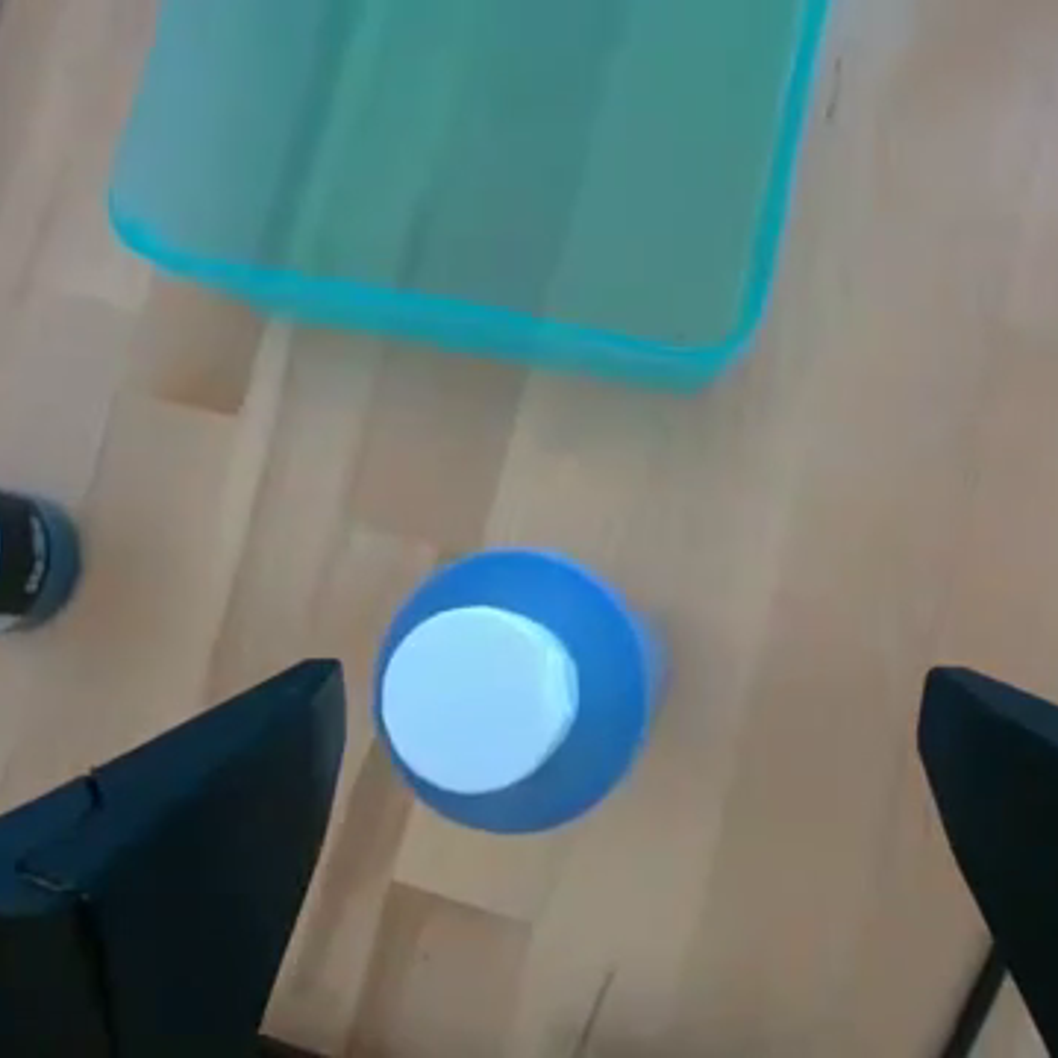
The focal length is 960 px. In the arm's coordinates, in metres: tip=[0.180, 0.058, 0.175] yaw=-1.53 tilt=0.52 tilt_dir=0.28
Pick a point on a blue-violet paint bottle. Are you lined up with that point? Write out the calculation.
Blue-violet paint bottle: pixel (509, 697)
Where the gripper would land: (644, 700)
Gap right in the image ≈ -0.019 m
Gap up in the image ≈ 0.001 m
Image right, in the arm's axes = (cos(yaw), sin(yaw)) = (cos(-1.53), sin(-1.53)) = (0.041, -0.999)
Image up, in the arm's axes = (-sin(yaw), cos(yaw)) = (0.999, 0.041)
Move = gap right * image right + gap up * image up = -0.019 * (0.041, -0.999) + 0.001 * (0.999, 0.041) = (0.000, 0.019) m
New position = tip + move = (0.180, 0.058) + (0.000, 0.019) = (0.180, 0.077) m
Distance to move = sqrt(0.000^2 + 0.019^2) = 0.019 m
Lined up (within 0.02 m)? 0.019 < 0.02, so yes
